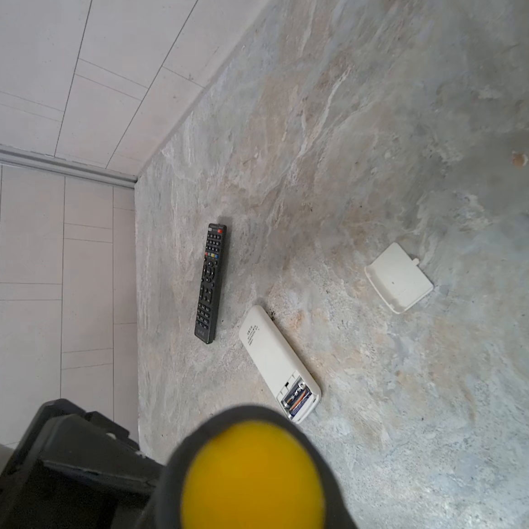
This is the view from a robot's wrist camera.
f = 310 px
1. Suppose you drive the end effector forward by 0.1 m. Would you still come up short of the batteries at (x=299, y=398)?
yes
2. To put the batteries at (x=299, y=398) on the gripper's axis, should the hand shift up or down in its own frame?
Down.
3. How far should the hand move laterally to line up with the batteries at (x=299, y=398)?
0.070 m right.
